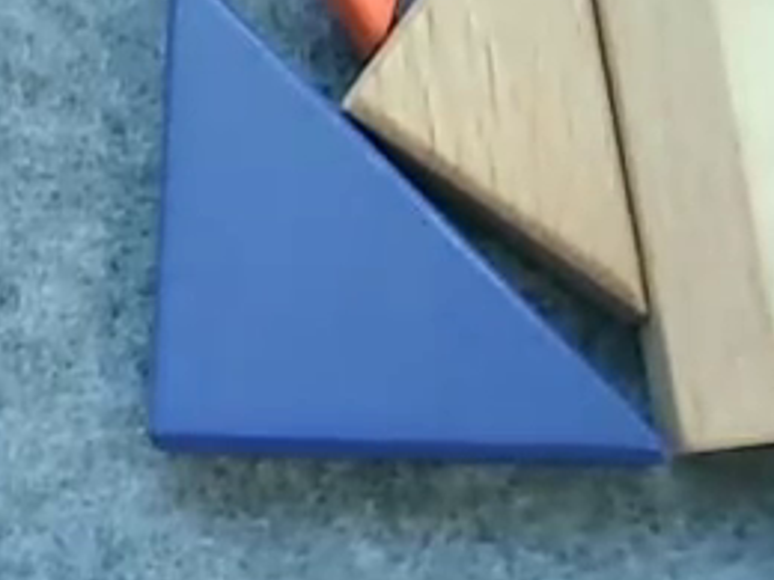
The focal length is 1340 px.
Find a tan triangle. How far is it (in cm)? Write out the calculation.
Location: (483, 87)
Edges: (346, 109), (601, 63)
Apparent span = √((601 − 346)² + (109 − 63)²) = 259 px
True span ≈ 2.3 cm
Depth = focal length × true span ÷ apparent span = 1340 × 2.3 ÷ 259 = 11.9 cm
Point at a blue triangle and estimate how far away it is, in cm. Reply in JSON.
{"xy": [331, 325], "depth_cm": 12.0}
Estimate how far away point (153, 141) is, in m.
0.13
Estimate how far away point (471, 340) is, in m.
0.12
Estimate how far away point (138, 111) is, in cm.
13.2
